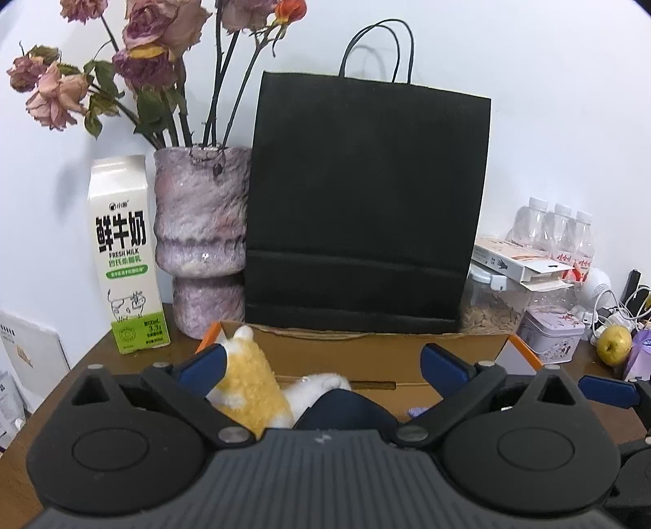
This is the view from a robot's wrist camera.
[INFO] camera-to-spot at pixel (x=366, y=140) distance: 0.29 m
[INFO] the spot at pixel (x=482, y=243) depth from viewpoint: 0.37 m
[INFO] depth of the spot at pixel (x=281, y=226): 0.32 m
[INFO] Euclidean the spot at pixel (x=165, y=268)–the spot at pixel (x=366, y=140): 0.26 m
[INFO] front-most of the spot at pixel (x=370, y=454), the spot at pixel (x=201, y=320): the spot at pixel (x=370, y=454)
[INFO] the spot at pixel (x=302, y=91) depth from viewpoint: 0.27 m
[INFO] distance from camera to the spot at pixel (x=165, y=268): 0.32 m
